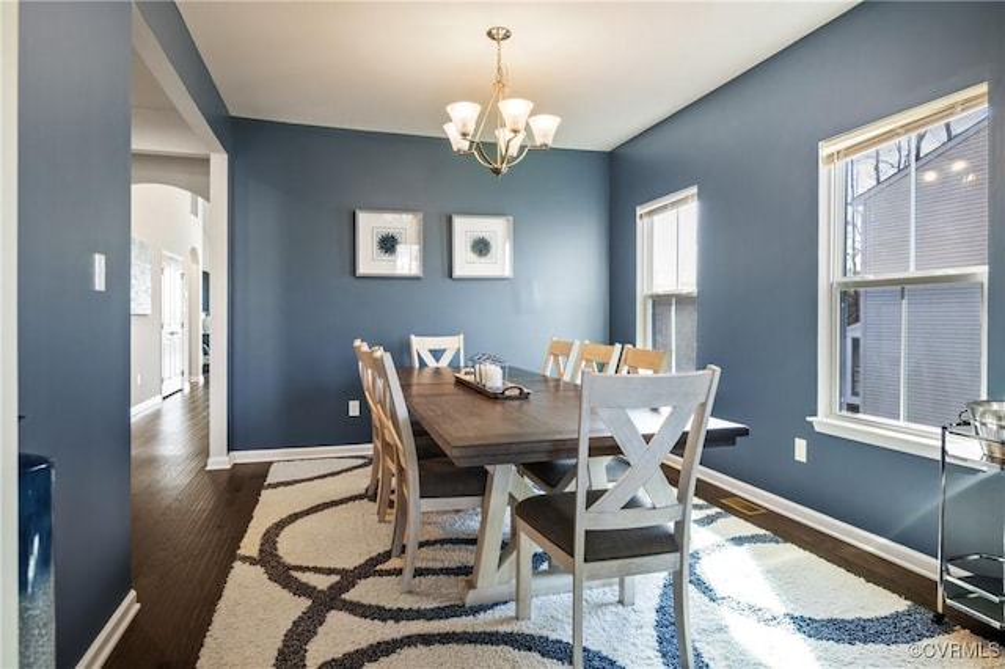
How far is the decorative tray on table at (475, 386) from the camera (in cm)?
250.0
